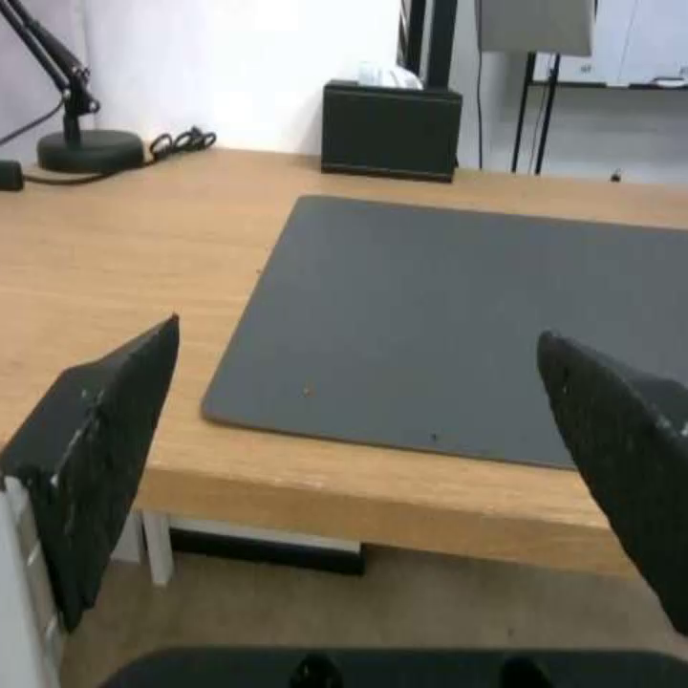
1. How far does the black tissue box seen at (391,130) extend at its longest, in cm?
19.7 cm
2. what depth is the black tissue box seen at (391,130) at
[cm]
67.0 cm
